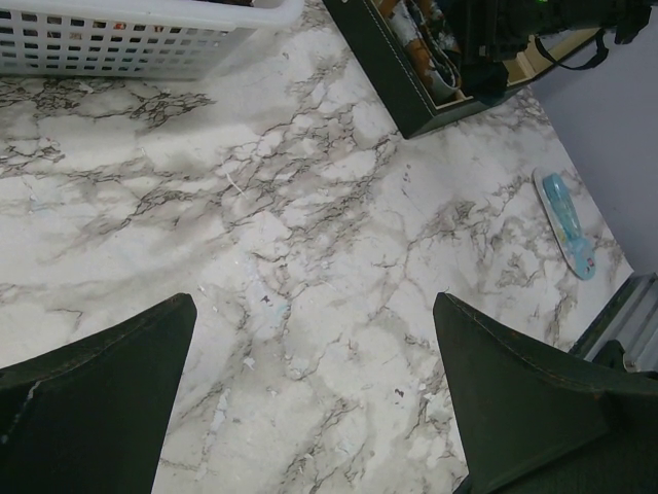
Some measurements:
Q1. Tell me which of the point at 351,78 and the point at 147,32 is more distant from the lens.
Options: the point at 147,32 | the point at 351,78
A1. the point at 351,78

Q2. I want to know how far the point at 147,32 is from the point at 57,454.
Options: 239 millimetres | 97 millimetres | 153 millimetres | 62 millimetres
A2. 239 millimetres

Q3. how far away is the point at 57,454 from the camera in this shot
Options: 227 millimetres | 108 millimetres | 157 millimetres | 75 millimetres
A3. 75 millimetres

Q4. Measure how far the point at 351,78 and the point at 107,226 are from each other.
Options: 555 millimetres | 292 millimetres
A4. 292 millimetres

